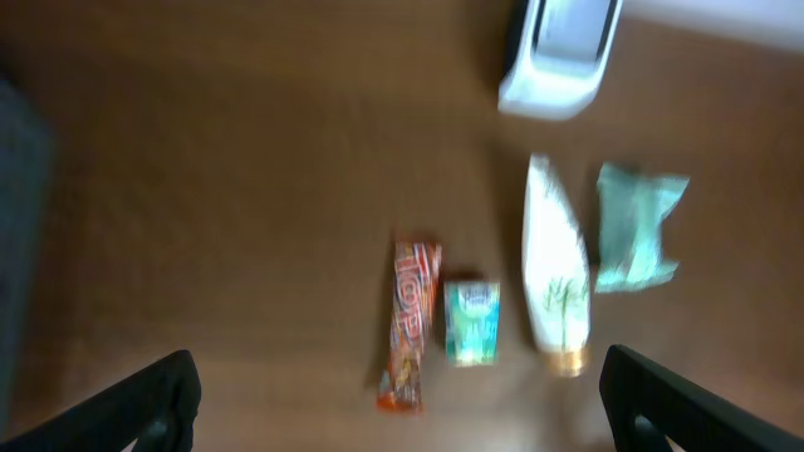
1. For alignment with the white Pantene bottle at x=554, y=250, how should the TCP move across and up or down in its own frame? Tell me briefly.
It's 14.6 centimetres to the right and 12.2 centimetres down.
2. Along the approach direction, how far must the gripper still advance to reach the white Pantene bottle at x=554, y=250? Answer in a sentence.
The forward offset of the white Pantene bottle at x=554, y=250 from the gripper's fingertips along the approach axis is 27.3 centimetres.
